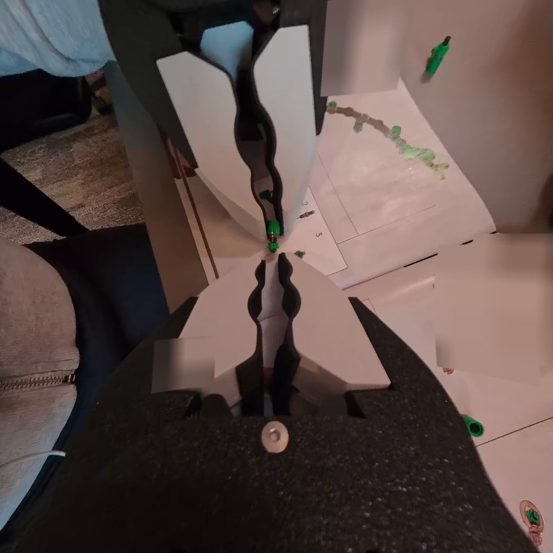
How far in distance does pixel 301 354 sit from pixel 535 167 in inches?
7.79

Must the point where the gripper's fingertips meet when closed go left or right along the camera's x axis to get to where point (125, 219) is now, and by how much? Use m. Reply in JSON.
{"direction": "left", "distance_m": 0.615}

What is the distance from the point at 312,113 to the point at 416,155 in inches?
3.44

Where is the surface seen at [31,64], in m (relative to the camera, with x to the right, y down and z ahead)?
(-0.185, -0.160, 0.175)

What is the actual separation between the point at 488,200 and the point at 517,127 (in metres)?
0.058

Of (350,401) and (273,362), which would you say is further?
(273,362)

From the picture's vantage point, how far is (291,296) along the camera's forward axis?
98 mm

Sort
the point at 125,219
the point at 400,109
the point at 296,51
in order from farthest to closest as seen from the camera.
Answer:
the point at 125,219, the point at 400,109, the point at 296,51

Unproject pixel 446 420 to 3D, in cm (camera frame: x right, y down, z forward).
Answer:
(4.1, 3.5, 5.6)

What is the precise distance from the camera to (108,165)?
1.008m

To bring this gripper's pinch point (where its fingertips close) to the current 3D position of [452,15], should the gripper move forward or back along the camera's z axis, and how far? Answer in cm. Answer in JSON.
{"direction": "forward", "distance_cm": 3.2}

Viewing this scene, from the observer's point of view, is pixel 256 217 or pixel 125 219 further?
pixel 125 219

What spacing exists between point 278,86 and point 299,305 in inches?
3.86

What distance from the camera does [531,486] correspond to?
0.114 metres

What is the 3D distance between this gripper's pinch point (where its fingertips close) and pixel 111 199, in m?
1.122

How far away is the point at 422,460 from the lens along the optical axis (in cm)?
4.6

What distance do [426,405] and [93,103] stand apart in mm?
1555

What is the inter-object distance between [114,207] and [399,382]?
3.889 feet

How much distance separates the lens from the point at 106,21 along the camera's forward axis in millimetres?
85

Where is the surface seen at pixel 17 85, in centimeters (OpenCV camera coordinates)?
(-21.3, -15.6, 19.0)

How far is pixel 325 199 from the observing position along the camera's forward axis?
6.06 inches

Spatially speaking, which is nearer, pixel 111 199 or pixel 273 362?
pixel 273 362

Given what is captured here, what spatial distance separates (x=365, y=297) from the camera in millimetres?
139

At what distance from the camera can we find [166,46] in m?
0.091

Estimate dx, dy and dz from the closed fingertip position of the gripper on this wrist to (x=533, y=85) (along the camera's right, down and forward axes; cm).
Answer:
(17.7, -12.0, 1.6)

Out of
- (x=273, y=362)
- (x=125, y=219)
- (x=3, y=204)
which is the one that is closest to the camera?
(x=273, y=362)

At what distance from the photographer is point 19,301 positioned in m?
0.173
